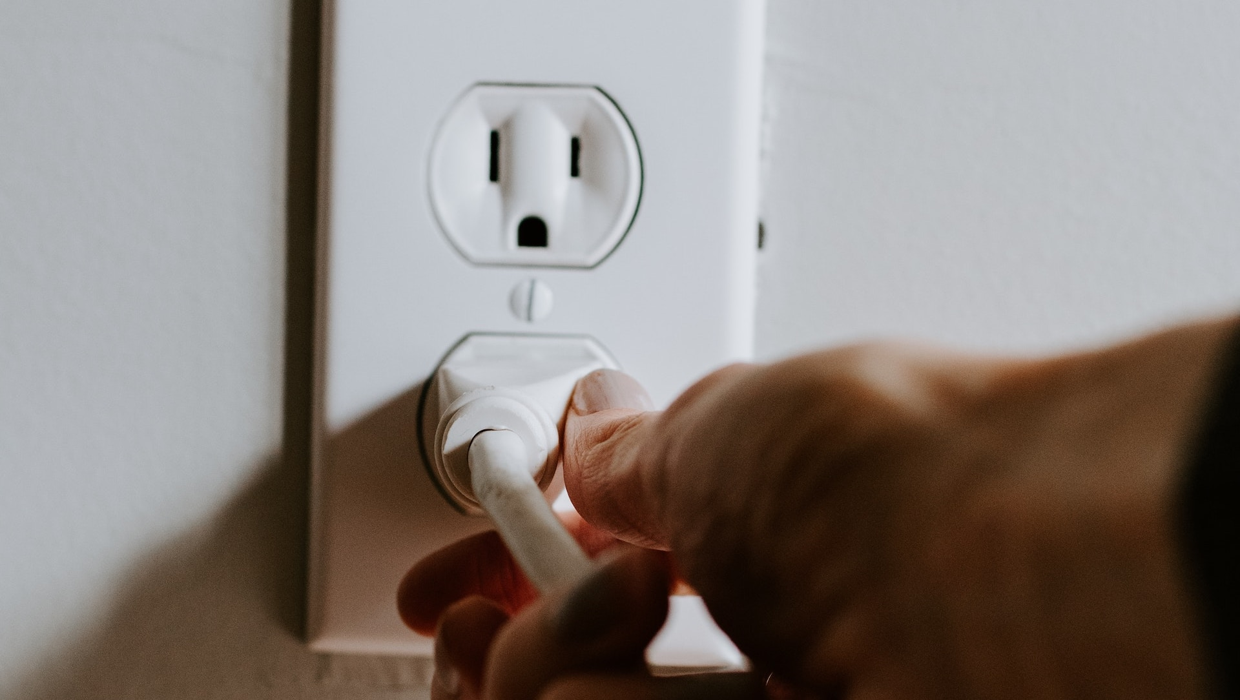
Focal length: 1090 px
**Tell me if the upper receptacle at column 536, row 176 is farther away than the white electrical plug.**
yes

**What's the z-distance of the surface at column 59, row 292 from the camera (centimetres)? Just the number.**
18.8

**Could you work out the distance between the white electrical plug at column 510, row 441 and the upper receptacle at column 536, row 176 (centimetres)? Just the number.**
5.0

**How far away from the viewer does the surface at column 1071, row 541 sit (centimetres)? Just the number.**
8.5

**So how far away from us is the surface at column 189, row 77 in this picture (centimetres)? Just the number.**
18.6

